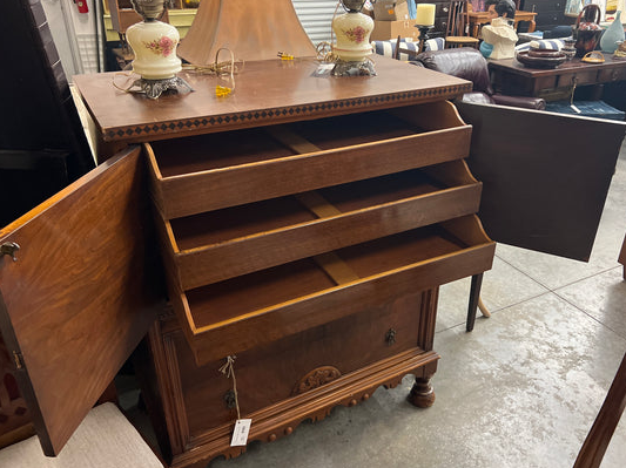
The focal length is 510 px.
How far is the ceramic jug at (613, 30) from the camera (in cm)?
434.8
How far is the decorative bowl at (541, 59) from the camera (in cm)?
369.9
